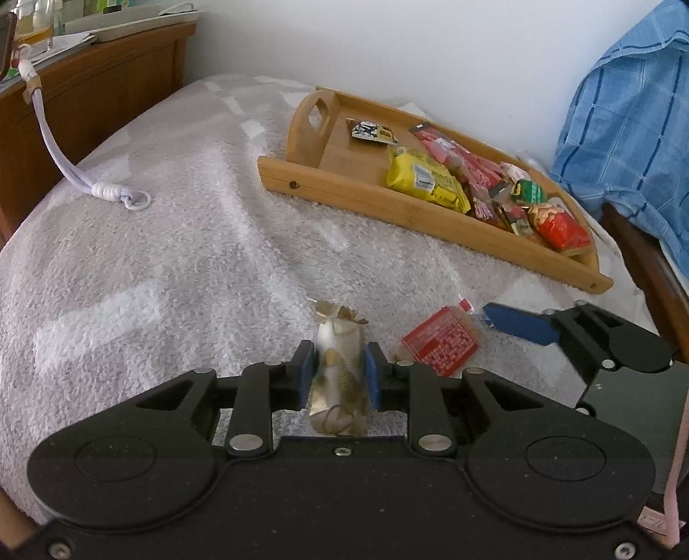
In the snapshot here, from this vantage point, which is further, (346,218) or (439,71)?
(439,71)

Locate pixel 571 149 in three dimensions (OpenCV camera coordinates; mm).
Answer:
(505, -270, 537)

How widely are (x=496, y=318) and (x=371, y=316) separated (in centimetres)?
8.4

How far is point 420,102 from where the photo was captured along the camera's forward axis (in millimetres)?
595

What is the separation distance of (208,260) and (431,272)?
0.513 feet

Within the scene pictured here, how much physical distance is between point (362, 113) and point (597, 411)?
425mm

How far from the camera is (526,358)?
0.672 ft

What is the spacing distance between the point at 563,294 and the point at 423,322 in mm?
185

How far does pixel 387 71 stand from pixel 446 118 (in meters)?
0.164

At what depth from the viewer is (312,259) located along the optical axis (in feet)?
0.689

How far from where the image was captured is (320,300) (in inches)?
7.58

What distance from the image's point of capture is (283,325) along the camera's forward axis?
177mm

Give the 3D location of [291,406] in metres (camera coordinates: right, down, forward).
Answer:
(-0.016, 0.043, 0.096)

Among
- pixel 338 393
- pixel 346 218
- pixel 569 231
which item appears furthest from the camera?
pixel 569 231

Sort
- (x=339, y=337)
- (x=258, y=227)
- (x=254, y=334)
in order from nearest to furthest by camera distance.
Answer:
1. (x=339, y=337)
2. (x=254, y=334)
3. (x=258, y=227)

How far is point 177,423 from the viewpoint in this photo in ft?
0.200

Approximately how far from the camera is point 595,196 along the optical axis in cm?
52.2

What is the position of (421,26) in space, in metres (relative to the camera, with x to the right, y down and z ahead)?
(0.153, -0.475, 0.475)

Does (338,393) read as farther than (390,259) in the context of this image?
No

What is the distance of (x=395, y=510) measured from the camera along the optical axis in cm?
4.2

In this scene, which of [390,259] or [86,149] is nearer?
[390,259]

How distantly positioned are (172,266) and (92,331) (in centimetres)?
6.7

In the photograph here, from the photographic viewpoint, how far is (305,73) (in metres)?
0.562
